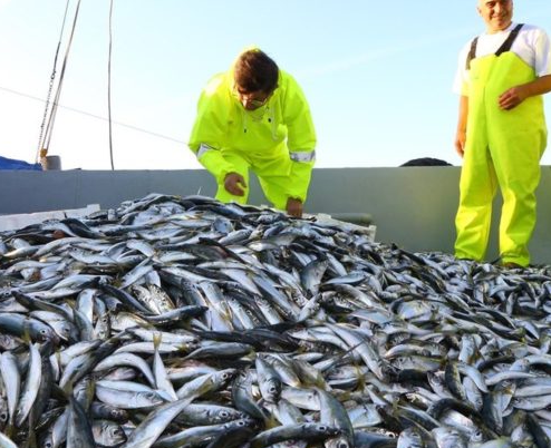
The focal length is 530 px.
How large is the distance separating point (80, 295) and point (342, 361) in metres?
1.19

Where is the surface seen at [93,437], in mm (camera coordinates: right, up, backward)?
(-560, -651, -1650)

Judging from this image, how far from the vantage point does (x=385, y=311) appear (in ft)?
9.05

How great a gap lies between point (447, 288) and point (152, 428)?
2586 mm

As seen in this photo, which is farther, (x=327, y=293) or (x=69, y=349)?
(x=327, y=293)

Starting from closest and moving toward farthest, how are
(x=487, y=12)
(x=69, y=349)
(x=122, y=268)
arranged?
(x=69, y=349)
(x=122, y=268)
(x=487, y=12)

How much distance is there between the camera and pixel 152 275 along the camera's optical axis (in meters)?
2.65

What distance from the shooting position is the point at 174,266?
277 cm

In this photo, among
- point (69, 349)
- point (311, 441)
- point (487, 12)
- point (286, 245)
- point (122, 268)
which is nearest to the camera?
point (311, 441)

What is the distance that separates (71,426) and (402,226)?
516 centimetres

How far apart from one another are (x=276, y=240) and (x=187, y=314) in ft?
3.47

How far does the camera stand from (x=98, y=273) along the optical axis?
268cm

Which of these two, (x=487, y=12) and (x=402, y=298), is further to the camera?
(x=487, y=12)

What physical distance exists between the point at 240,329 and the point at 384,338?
651 mm

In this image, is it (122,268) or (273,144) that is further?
(273,144)

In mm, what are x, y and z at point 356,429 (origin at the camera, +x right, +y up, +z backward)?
(250, -641, -1739)

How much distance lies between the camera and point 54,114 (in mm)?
11010

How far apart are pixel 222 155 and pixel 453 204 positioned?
278 cm

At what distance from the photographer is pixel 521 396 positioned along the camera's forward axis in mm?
2168

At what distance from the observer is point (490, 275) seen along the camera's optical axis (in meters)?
4.29

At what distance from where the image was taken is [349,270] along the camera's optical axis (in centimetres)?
333

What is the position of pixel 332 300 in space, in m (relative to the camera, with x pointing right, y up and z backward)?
(0.29, -0.39, -2.83)

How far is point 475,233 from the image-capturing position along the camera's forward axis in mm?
5421
